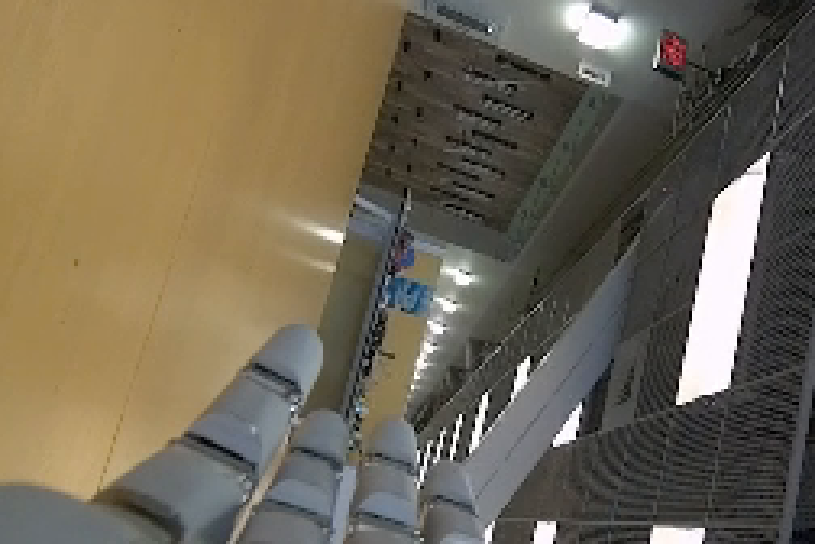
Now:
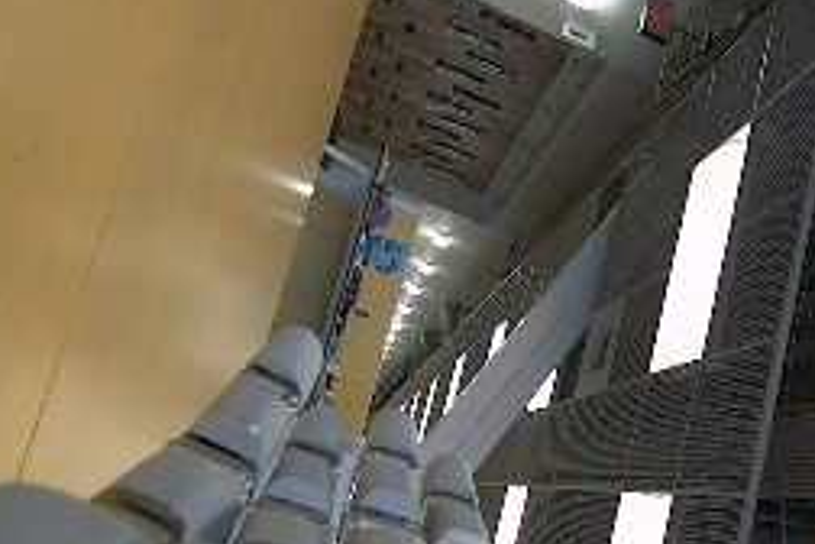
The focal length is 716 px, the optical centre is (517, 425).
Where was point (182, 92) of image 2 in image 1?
[226, 173]
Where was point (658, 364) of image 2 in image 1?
[684, 395]
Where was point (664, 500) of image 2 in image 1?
[696, 533]
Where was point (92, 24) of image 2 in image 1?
[147, 125]
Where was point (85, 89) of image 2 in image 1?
[140, 185]
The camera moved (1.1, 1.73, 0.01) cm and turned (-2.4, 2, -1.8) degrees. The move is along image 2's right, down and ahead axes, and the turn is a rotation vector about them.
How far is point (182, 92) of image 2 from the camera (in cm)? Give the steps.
Match in image 1: (226, 173)
Lens distortion: small, but non-square pixels can throw off triangulation
Depth ≈ 45.3 cm
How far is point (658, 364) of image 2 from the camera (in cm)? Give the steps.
Match in image 1: (684, 395)
Lens distortion: small
With the camera's turn undone = (684, 395) rotated by (2.4, -2, 1.8) degrees = (660, 370)
Disparity in y = 370 − 364 = 6 px, too small to triangulate
Depth ≈ 360.6 cm
